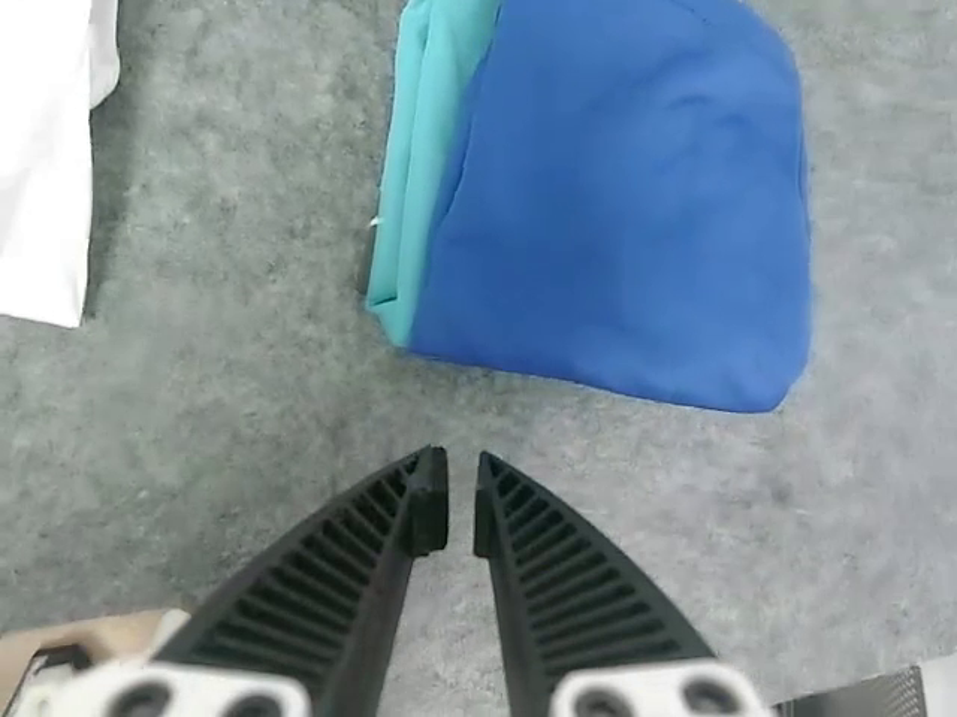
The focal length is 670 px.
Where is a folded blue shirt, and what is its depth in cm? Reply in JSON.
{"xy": [628, 209], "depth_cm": 25.2}
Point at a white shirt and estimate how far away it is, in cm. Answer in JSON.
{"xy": [47, 148], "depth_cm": 23.7}
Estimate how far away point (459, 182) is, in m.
0.24
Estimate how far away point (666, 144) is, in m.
0.26
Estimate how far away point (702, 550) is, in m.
0.32
